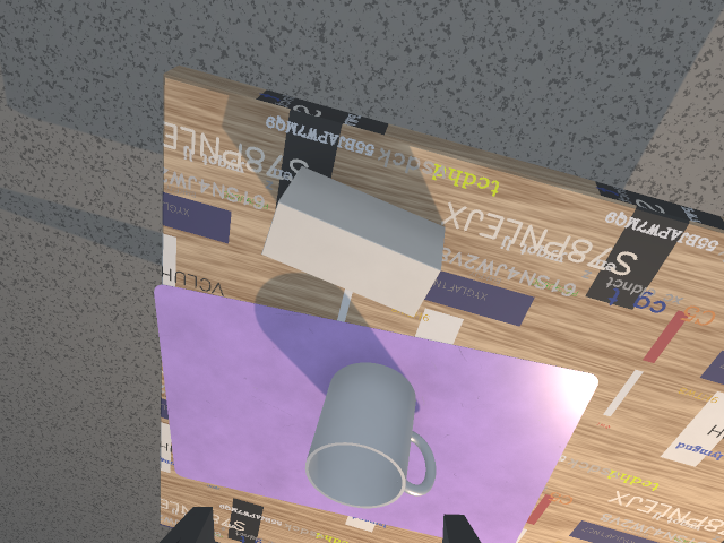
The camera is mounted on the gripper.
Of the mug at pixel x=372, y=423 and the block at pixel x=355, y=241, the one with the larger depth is the mug.
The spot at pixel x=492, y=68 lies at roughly 1.041 m from the camera.
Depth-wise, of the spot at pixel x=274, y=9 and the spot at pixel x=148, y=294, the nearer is the spot at pixel x=274, y=9.
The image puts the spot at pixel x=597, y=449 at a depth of 0.552 m.
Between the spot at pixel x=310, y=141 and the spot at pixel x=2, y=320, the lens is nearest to the spot at pixel x=310, y=141.
